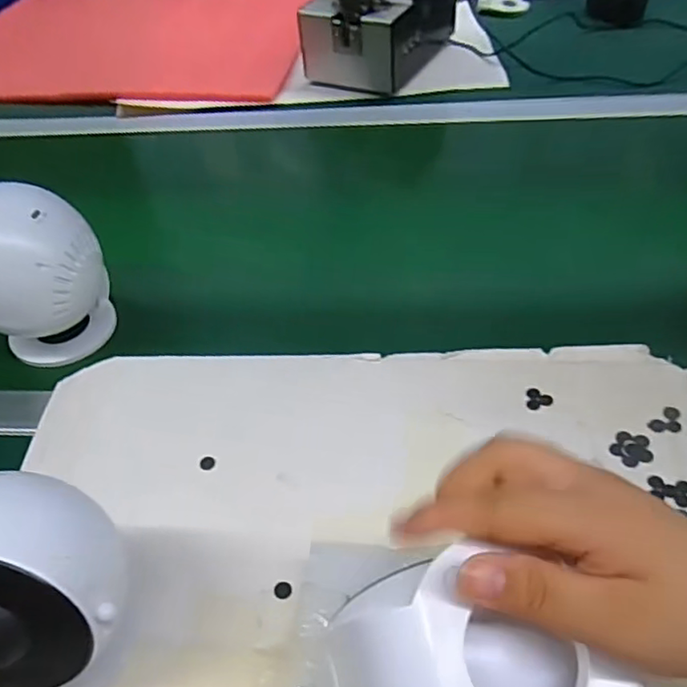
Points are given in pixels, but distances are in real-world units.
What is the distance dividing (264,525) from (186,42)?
1.01 m

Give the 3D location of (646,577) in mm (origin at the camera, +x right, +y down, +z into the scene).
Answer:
(95, 74, 177)

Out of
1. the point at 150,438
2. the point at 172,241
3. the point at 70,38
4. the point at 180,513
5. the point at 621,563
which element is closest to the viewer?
the point at 621,563

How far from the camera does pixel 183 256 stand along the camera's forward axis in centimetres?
153.0

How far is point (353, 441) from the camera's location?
40.2 cm

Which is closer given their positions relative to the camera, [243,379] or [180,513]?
[180,513]

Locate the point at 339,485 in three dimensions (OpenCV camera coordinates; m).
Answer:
(-0.003, 0.095, 0.377)

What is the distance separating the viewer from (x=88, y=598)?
246 mm

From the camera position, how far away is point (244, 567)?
34.2 cm

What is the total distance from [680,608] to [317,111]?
759 millimetres

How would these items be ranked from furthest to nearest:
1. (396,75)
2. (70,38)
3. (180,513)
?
1. (70,38)
2. (396,75)
3. (180,513)

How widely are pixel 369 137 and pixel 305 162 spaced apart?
5.98 inches

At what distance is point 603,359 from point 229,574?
30.0 centimetres

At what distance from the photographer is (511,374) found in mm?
430

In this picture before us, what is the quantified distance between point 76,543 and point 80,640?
0.05 meters

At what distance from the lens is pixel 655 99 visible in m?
0.73

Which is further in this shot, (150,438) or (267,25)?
(267,25)

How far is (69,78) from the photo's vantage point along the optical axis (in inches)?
41.76

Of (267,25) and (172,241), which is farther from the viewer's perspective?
(172,241)

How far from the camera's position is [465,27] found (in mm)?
858

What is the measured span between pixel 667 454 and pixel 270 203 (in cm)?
120.5

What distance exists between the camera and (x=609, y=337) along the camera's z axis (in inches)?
49.33

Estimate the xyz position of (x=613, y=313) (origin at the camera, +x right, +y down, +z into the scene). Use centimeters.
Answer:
(55.4, -5.3, 124.0)
